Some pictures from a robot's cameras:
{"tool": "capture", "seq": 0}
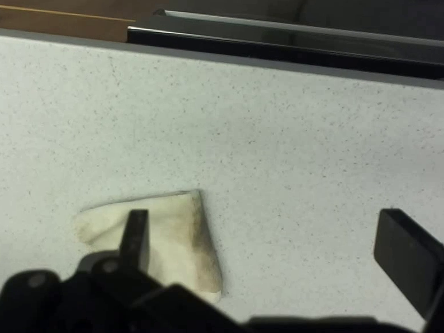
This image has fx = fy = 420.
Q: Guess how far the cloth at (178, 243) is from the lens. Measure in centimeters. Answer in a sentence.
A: The depth of the cloth at (178, 243) is 46.4 centimetres.
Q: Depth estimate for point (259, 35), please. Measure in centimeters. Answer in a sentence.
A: The distance between the camera and point (259, 35) comes out to 45.2 centimetres.
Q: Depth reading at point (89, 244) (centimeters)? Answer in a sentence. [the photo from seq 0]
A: Point (89, 244) appears at a camera distance of 46.3 centimetres.
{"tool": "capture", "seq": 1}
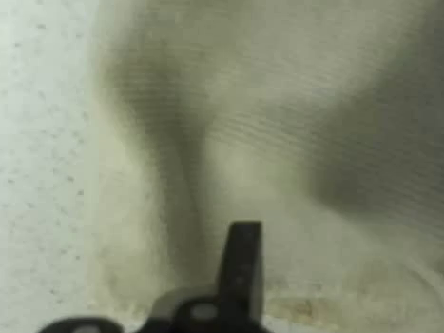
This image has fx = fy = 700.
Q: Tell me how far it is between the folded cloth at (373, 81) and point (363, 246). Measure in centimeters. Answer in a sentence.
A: The distance separating the folded cloth at (373, 81) and point (363, 246) is roughly 4.7 centimetres.
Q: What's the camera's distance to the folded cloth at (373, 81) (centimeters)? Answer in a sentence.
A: The distance between the lens and the folded cloth at (373, 81) is 17.4 centimetres.
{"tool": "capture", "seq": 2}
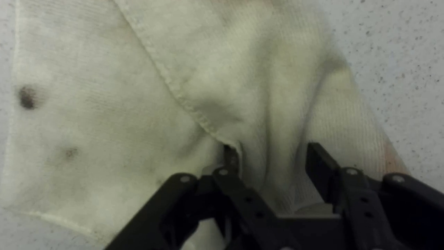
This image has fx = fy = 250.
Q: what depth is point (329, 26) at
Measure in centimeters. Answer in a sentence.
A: From where the picture was taken, point (329, 26) is about 15.1 centimetres away.
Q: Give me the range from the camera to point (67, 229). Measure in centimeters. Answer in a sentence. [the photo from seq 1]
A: As far as I can tell, point (67, 229) is 23.4 centimetres from the camera.
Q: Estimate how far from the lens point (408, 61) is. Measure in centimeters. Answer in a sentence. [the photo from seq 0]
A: The camera is separated from point (408, 61) by 41.9 centimetres.
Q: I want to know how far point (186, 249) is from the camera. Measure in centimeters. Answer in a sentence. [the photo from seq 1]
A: The distance between the camera and point (186, 249) comes out to 18.9 centimetres.
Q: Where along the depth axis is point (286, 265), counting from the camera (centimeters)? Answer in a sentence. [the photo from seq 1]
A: The range from the camera to point (286, 265) is 20.4 centimetres.
